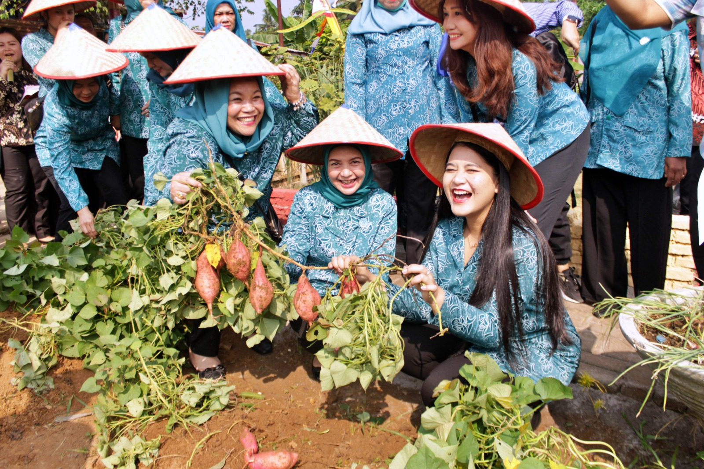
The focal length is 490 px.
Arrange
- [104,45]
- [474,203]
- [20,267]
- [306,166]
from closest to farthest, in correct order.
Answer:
[474,203] → [20,267] → [104,45] → [306,166]

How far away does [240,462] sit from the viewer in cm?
192

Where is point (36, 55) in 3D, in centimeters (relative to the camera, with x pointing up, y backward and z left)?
(123, -338, 217)

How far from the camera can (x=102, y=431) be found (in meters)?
1.96

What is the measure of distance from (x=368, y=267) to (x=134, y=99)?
221cm

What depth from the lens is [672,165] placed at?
2600mm

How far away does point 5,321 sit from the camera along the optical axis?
8.15 ft

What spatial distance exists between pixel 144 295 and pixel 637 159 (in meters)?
2.58

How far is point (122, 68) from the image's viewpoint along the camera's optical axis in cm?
299

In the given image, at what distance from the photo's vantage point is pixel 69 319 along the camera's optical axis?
2.22 metres

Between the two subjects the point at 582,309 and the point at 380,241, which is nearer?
the point at 380,241

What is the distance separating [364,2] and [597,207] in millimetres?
1935

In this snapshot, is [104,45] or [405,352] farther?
[104,45]

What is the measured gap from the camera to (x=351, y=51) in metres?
3.19

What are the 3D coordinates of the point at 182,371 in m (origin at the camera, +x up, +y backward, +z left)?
(-0.69, -2.46, 0.84)

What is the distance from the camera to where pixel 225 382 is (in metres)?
2.27

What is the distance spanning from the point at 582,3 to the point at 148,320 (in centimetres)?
2750

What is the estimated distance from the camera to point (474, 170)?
76.2 inches

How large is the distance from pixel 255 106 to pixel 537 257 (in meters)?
1.51

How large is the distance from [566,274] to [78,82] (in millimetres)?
3333

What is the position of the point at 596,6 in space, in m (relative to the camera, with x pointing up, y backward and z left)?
(10.59, -22.91, -11.39)

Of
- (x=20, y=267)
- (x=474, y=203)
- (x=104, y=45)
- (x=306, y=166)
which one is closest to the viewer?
(x=474, y=203)

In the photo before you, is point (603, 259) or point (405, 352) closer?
point (405, 352)
